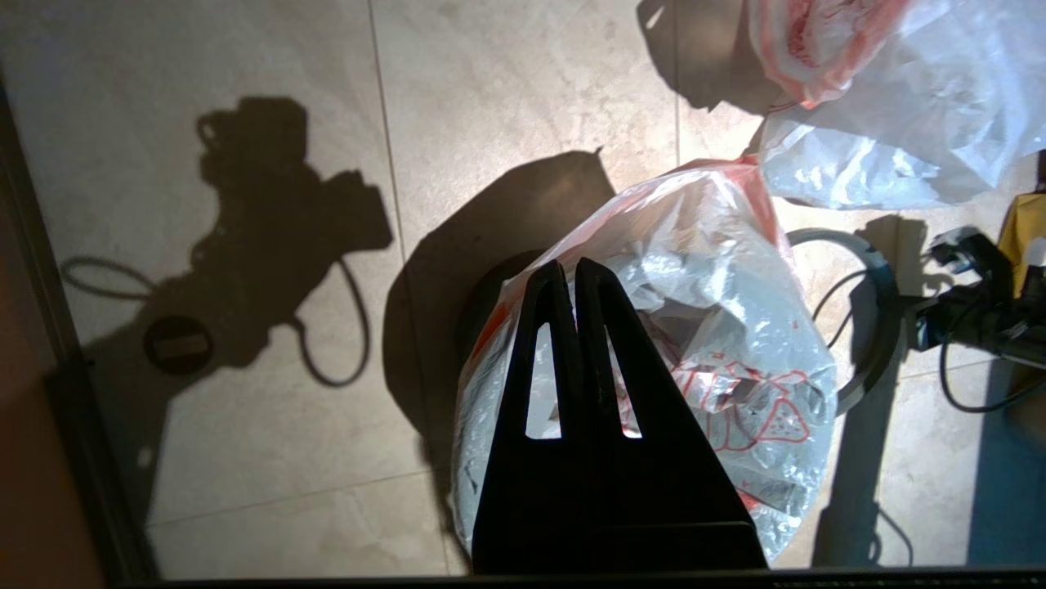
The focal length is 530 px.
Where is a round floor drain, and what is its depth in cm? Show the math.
Pixel: (180, 346)
Opposite edges: (144, 345), (212, 345)
Size in the image = 212 − 144 = 68 px
Physical size ≈ 6.4 cm
Depth = focal length × physical size ÷ size in the image = 530 × 6.4 ÷ 68 = 49.9 cm
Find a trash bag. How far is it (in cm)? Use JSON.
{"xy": [688, 238], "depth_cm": 26.9}
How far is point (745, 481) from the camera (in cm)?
36.6
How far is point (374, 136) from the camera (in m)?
0.527
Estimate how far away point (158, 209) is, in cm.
50.2
